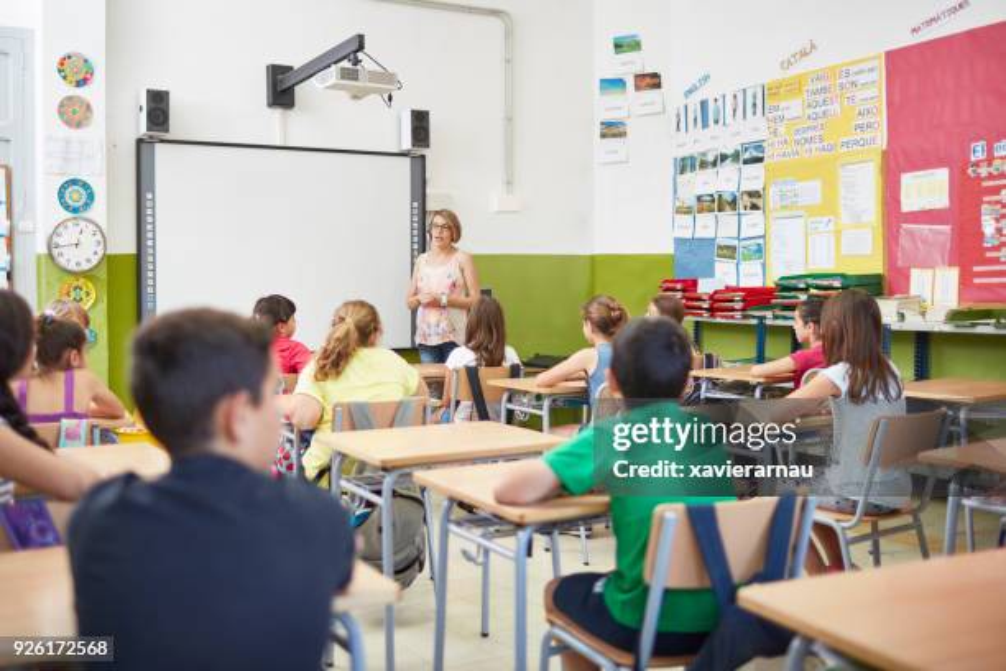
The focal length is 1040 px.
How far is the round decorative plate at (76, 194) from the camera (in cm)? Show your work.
Edges: (56, 196), (95, 197)
Actual span ≈ 22.6 cm
Span in the image = √((95 − 56)² + (197 − 196)²) = 39 px
Depth = focal length × actual span / span in the image = 1040 × 22.6 / 39 = 602.7 cm
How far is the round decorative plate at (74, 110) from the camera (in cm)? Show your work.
Edges: (56, 112), (93, 112)
Actual span ≈ 21.0 cm
Span in the image = 93 − 56 = 37 px
Depth = focal length × actual span / span in the image = 1040 × 21.0 / 37 = 590.3 cm
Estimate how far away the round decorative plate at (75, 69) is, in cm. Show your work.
Edges: (55, 69), (95, 69)
Actual span ≈ 22.4 cm
Span in the image = 95 − 55 = 40 px
Depth = focal length × actual span / span in the image = 1040 × 22.4 / 40 = 582.4 cm
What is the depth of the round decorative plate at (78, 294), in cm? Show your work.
Edges: (59, 292), (97, 292)
Actual span ≈ 22.1 cm
Span in the image = 97 − 59 = 38 px
Depth = focal length × actual span / span in the image = 1040 × 22.1 / 38 = 604.8 cm
